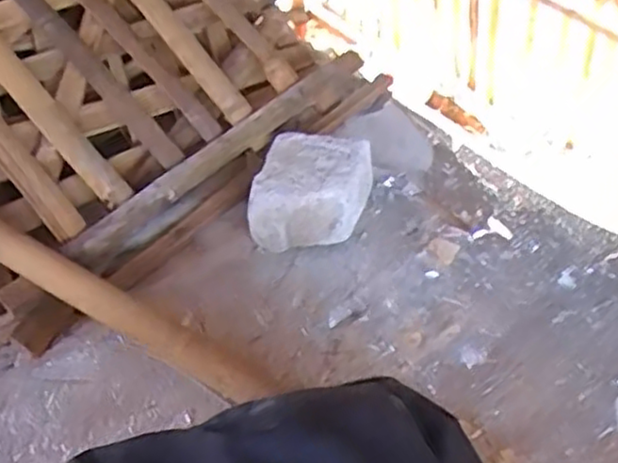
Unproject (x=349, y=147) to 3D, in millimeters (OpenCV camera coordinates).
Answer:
(45, -96, 812)

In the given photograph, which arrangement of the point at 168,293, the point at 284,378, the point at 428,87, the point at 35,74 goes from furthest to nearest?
the point at 428,87 > the point at 35,74 > the point at 168,293 > the point at 284,378

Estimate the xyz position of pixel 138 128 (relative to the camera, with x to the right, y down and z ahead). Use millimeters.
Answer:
(-209, -126, 877)

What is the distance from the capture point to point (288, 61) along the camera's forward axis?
97.2 centimetres

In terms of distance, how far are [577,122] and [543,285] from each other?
3.716 ft

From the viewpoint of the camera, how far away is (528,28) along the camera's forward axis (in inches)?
68.57

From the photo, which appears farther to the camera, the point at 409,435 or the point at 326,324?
the point at 326,324

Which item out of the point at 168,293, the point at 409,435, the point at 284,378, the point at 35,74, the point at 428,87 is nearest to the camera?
the point at 409,435

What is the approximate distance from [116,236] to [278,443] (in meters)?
0.375

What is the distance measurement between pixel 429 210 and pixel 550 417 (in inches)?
11.11

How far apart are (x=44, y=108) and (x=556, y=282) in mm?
613

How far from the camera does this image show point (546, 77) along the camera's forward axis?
179.0 centimetres

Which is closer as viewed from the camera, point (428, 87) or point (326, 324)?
point (326, 324)

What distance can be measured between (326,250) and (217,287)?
12.9cm

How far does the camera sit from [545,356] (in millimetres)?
710

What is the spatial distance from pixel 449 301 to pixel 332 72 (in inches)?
12.96

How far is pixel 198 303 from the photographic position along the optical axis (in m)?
0.771

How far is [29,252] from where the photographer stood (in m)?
0.741

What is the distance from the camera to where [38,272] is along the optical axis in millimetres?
741

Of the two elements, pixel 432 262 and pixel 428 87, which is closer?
pixel 432 262

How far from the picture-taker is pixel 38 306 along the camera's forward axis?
744 mm

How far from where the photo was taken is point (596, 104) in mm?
1723

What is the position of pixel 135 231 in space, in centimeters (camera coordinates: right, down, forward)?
(-19.6, 0.0, 81.4)
